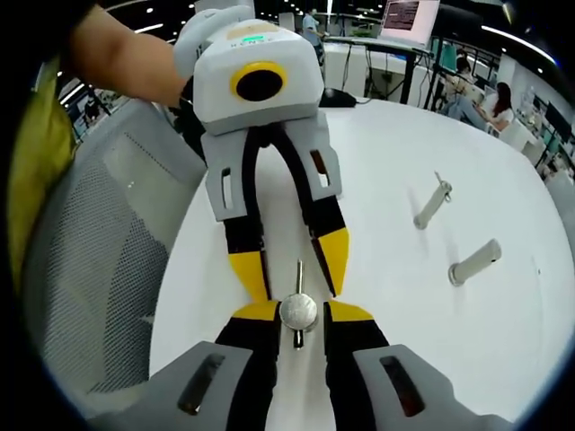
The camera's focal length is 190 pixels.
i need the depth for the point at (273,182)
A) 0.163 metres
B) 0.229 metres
B) 0.229 metres

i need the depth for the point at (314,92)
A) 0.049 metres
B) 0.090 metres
B) 0.090 metres

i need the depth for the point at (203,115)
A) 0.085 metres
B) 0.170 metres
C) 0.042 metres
A) 0.085 metres

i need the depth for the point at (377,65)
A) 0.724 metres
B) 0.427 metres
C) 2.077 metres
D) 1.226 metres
D) 1.226 metres

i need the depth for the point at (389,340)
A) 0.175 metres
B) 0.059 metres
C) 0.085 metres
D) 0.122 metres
D) 0.122 metres

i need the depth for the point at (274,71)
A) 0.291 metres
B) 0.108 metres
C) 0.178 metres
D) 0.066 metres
D) 0.066 metres

